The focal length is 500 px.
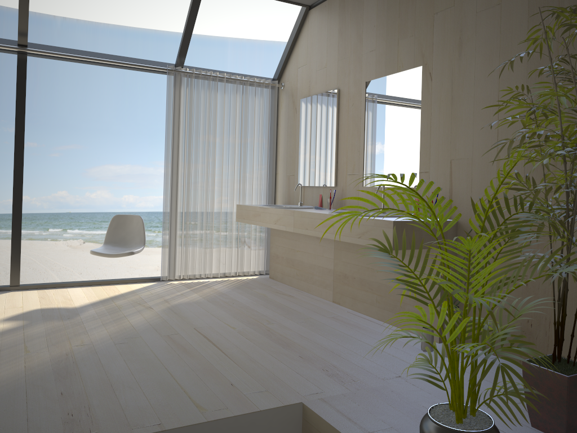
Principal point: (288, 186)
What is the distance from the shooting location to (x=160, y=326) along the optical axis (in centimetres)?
333

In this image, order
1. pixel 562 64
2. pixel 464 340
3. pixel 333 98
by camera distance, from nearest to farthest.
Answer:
pixel 464 340 < pixel 562 64 < pixel 333 98

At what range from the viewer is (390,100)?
3.83 metres

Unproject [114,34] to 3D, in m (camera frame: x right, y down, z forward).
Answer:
(-5.00, -4.38, 14.35)

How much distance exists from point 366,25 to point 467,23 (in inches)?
43.1

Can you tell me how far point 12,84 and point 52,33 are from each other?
1771mm

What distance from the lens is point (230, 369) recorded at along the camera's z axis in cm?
259

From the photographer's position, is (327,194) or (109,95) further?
(109,95)

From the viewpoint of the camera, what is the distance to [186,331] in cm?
324

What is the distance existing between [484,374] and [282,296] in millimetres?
3071

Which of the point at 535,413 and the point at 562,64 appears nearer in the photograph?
the point at 535,413

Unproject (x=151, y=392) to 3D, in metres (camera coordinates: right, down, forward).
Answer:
(-0.63, 0.94, 2.28)

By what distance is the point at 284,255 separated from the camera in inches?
196

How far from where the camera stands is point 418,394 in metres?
2.33

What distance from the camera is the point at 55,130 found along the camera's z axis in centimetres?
1377

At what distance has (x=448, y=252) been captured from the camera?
3.17m

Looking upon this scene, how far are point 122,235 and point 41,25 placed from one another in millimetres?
11585

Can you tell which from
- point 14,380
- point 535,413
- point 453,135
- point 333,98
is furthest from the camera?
point 333,98

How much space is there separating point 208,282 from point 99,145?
1060cm

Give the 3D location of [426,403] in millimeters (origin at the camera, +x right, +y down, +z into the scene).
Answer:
(620, 974, 2236)

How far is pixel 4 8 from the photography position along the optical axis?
43.1 feet

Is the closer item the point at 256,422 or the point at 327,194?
the point at 256,422

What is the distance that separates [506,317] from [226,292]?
2420 mm
